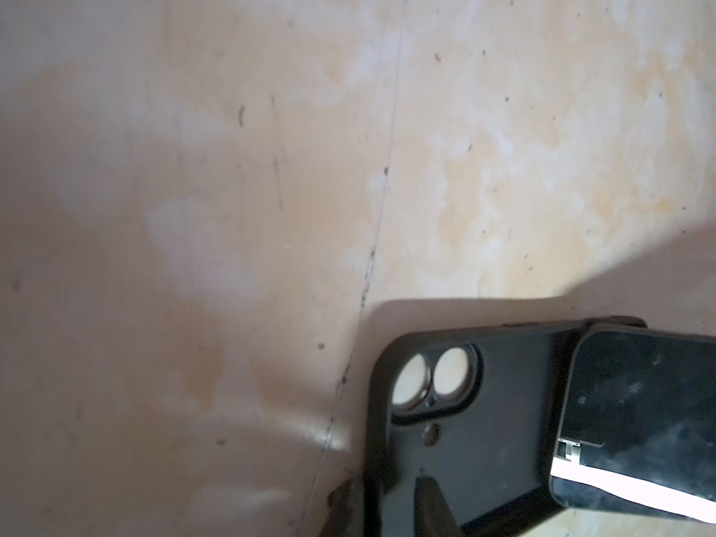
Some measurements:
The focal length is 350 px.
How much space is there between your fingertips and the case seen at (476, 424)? Around 3.9 centimeters.
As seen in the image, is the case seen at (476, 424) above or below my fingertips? Above.
